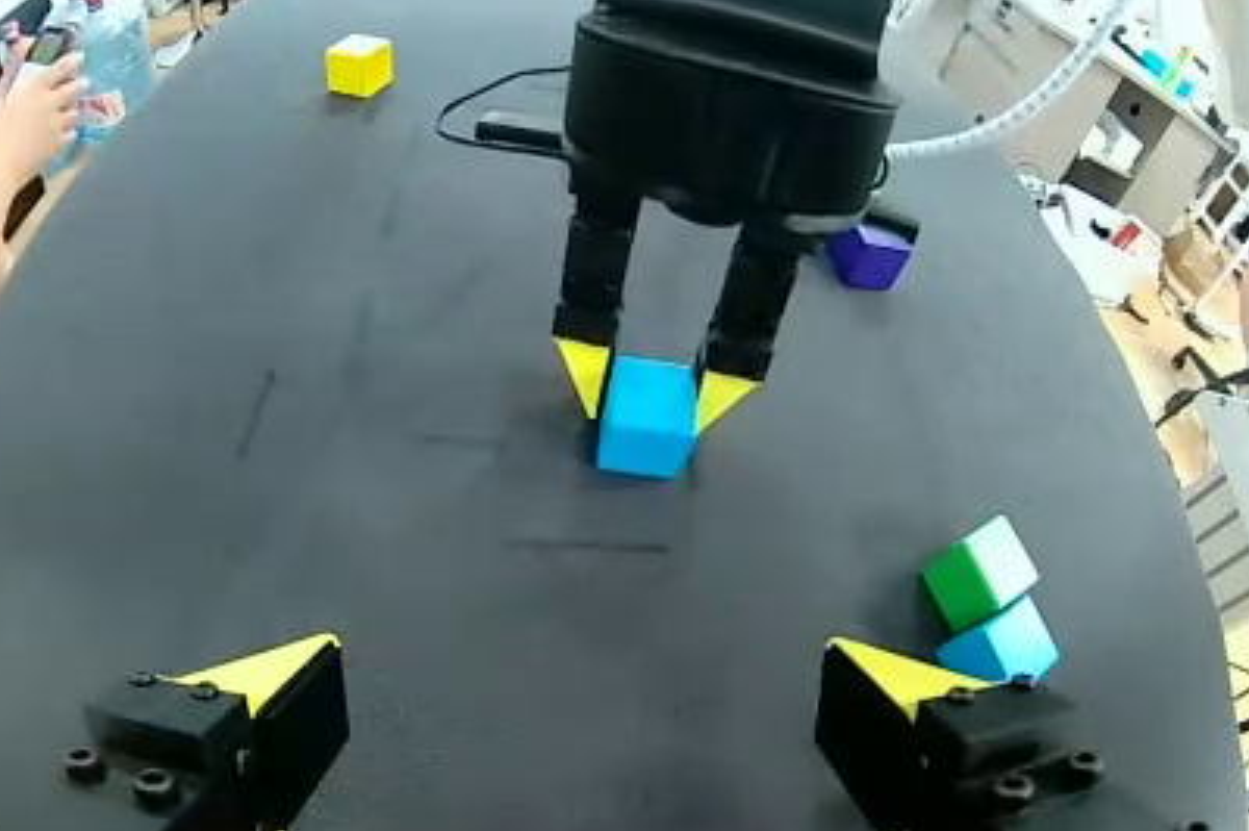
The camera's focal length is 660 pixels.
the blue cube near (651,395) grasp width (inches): 1.2
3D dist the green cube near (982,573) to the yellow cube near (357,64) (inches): 16.2
